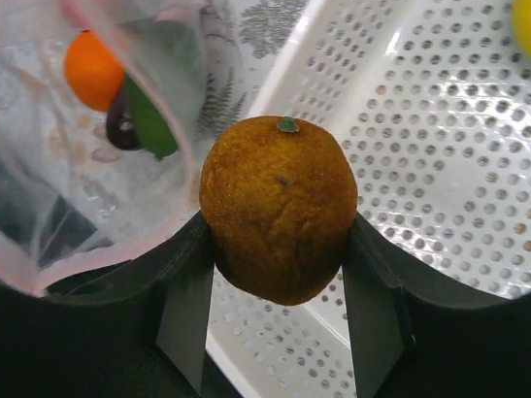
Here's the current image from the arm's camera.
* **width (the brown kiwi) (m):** 0.050
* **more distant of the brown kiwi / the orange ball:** orange ball
